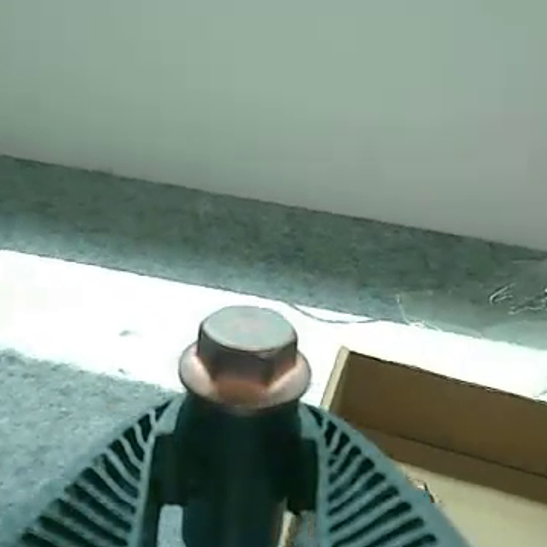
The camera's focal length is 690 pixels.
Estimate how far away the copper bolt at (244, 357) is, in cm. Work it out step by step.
Physical size ≈ 1.9 cm
Edge pixels: (179, 374), (296, 345)
Size in pixels = √((296 − 179)² + (374 − 345)²) = 121 px
Distance from the camera = focal length × physical size ÷ size in pixels = 690 × 1.9 ÷ 121 = 10.8 cm
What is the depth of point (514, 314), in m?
0.446
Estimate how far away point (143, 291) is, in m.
0.430
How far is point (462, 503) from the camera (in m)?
0.328
